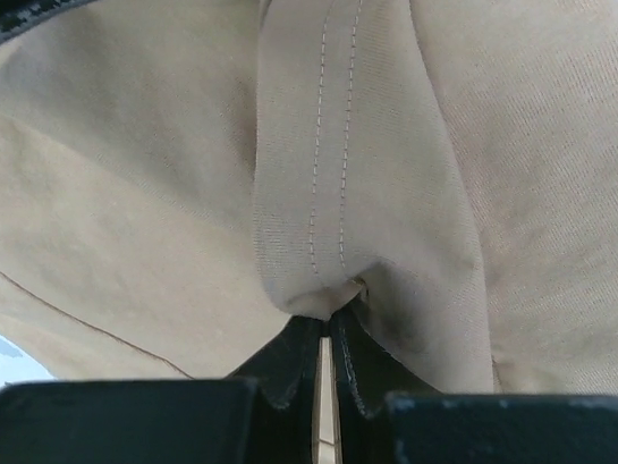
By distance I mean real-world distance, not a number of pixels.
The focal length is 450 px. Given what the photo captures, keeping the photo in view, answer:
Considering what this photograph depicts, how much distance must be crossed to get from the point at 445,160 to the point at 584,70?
3.9 centimetres

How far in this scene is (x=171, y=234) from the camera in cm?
15.4

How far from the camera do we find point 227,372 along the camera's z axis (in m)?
0.175

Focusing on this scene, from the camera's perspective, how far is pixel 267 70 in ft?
0.357

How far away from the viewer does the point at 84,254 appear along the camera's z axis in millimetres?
173

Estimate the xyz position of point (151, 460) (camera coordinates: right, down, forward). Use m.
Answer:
(-0.011, 0.015, 0.030)

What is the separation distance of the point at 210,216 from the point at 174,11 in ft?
0.188

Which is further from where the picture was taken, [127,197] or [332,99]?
[127,197]

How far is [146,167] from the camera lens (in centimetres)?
13.8

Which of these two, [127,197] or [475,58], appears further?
[127,197]

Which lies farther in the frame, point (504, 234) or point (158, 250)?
point (158, 250)

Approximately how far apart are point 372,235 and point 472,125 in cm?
4.1

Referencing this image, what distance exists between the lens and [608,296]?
124 millimetres

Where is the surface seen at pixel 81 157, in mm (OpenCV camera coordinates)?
(-76, -25, 152)

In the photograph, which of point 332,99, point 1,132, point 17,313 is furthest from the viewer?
point 17,313

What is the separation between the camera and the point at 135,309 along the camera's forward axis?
175 millimetres

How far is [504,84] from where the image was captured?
11.1 centimetres

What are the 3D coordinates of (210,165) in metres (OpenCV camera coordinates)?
(-0.029, -0.019, 0.133)

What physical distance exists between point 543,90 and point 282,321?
105 mm

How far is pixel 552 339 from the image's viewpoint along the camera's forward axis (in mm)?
135

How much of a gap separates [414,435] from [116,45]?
130mm

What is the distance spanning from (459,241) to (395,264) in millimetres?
18

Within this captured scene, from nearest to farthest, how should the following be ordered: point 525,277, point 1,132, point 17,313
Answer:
point 525,277, point 1,132, point 17,313
